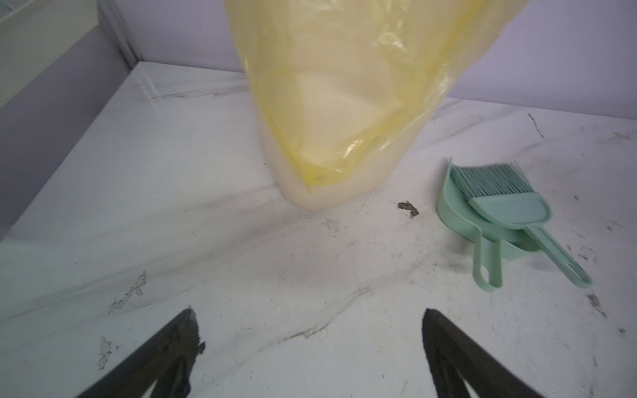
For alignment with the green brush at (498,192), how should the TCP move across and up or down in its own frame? right by 0.292m / down by 0.064m
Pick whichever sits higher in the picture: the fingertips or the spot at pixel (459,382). the fingertips
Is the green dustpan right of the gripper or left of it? right
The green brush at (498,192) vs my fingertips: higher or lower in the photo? higher
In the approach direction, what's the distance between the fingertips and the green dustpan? approx. 0.167m
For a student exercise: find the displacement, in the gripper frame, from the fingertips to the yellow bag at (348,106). right by 0.026m / up by 0.070m / forward by 0.100m
